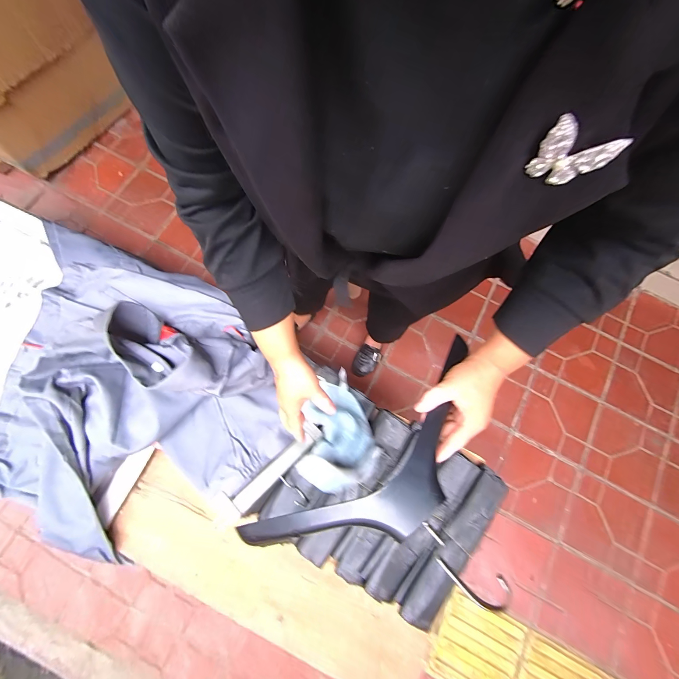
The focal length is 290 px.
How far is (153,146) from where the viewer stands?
28.6 centimetres

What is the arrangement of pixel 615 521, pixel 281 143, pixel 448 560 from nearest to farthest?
1. pixel 281 143
2. pixel 448 560
3. pixel 615 521

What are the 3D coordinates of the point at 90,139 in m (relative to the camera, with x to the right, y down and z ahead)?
(-1.308, -1.054, 1.530)

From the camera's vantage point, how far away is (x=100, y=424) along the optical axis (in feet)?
1.90

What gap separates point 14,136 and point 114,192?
359mm

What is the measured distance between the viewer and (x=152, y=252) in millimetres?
1366

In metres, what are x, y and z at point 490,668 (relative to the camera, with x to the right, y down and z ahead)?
(0.576, 1.254, 1.110)

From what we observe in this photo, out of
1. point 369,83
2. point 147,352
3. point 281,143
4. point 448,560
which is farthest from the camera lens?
point 448,560

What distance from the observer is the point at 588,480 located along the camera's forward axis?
1.22m

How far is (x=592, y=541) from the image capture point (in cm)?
119.5

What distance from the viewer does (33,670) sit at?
41.50 inches

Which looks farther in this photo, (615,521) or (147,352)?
(615,521)

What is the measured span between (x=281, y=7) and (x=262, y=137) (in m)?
0.06

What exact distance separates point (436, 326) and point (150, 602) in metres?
1.57

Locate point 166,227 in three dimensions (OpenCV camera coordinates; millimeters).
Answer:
(-828, -539, 1394)

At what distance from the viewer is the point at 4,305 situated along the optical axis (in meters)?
0.68

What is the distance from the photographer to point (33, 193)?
1.39m

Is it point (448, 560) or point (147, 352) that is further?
point (448, 560)

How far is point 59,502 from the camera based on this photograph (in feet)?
1.91

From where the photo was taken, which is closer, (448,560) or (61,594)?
(448,560)

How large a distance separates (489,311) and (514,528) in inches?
36.31

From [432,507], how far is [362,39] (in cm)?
40.3

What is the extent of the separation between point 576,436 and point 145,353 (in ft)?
5.29
